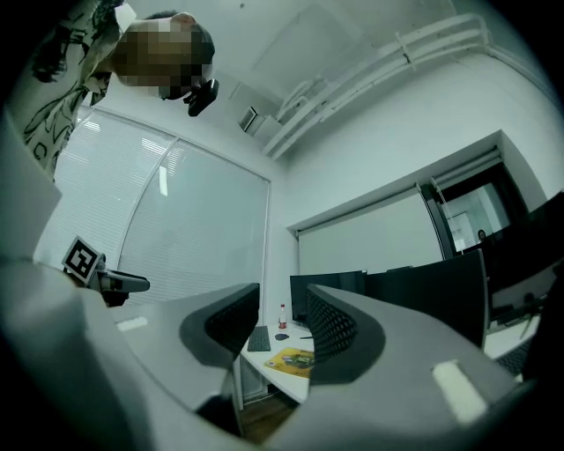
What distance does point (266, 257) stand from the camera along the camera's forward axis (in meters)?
1.267

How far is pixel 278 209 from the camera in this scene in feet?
5.165

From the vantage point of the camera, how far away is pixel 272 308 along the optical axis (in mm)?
1110

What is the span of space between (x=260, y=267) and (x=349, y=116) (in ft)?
6.426

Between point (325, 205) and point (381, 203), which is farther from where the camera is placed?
point (325, 205)

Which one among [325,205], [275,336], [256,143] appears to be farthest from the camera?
[256,143]

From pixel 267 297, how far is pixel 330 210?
986mm

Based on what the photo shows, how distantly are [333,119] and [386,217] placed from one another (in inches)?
57.02

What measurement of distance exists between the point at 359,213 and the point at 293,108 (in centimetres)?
148.4

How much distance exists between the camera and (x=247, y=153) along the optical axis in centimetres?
153.3

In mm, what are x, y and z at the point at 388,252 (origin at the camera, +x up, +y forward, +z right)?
(-223, 802, 765)

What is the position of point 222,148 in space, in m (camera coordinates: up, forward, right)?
(0.826, 1.323, -0.674)

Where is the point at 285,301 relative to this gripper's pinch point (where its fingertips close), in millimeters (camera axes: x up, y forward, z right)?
(-753, 1112, 45)

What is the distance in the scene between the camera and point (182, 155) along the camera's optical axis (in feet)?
3.334

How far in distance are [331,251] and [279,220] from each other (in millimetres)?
669

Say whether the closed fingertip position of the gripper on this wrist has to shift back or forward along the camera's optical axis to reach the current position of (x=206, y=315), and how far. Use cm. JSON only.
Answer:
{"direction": "back", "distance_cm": 5.2}

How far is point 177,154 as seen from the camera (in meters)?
0.982

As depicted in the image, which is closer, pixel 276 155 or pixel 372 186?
pixel 372 186

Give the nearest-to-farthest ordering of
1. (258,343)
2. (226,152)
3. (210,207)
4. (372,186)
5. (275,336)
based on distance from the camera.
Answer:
(258,343) < (275,336) < (372,186) < (210,207) < (226,152)

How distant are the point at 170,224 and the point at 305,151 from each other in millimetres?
1786

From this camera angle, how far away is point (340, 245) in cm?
112.8

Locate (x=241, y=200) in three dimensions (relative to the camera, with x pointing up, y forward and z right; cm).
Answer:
(21.5, 131.3, -41.9)

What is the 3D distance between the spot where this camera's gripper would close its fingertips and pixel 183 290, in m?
1.050

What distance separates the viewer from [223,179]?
1245 mm

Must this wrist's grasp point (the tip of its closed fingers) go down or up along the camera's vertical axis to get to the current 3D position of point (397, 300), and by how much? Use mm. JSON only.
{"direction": "down", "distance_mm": 191}

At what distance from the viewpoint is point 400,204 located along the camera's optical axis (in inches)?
31.73

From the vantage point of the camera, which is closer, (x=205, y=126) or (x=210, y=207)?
(x=210, y=207)
